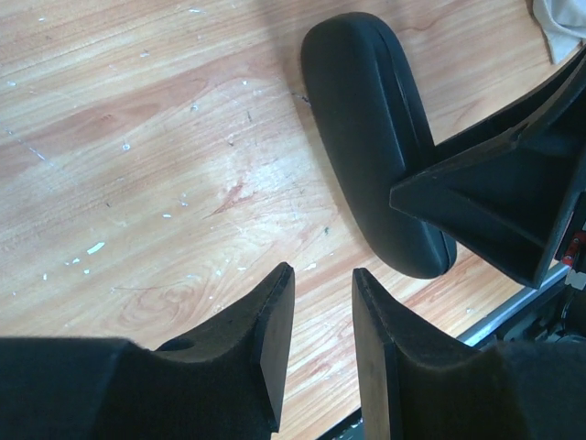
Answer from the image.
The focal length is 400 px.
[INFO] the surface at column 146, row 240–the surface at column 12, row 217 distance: 5.9cm
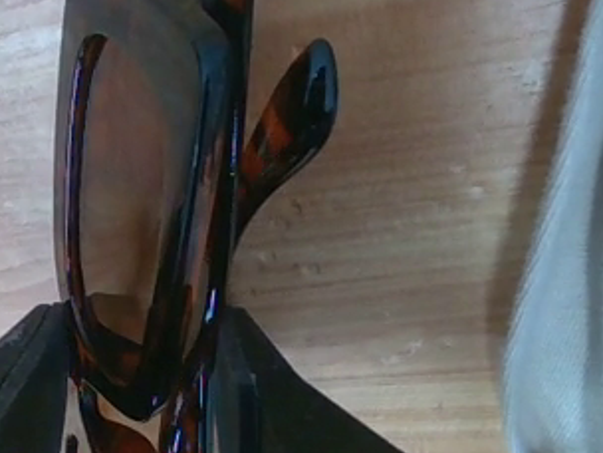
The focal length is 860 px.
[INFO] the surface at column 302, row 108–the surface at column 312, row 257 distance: 2.8cm
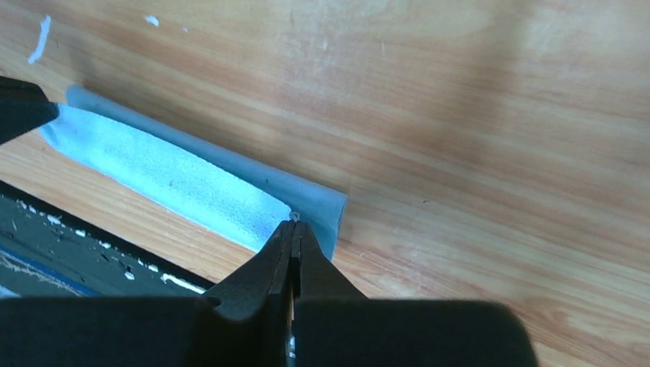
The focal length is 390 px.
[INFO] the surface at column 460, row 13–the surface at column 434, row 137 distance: 4.0cm
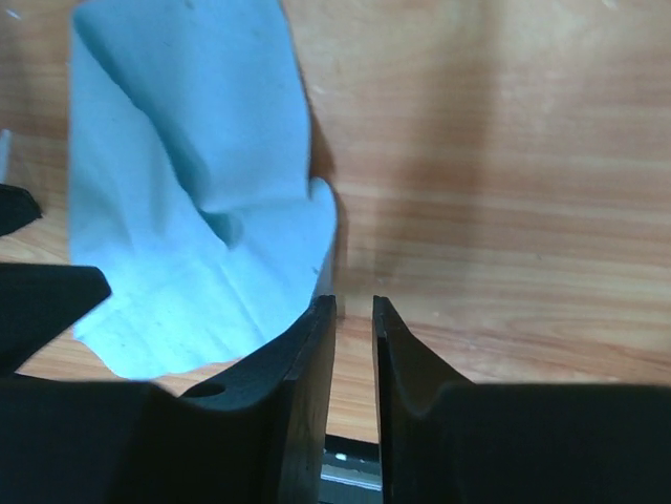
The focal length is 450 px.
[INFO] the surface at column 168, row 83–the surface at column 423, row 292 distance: 10.4cm
